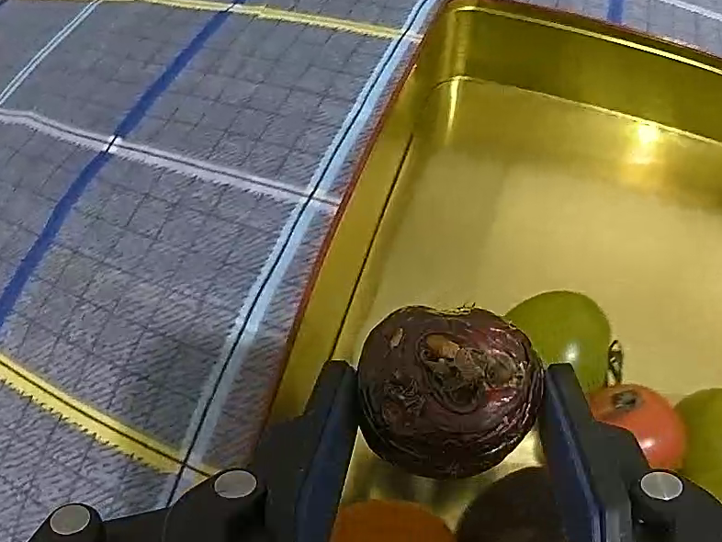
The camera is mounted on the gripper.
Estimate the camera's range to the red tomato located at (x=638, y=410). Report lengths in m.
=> approximately 0.135m
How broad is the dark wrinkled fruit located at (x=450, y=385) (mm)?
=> approximately 36mm
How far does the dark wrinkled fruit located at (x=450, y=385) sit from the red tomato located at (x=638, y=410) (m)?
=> approximately 0.060m
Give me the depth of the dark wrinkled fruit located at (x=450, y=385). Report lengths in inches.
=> approximately 4.1in
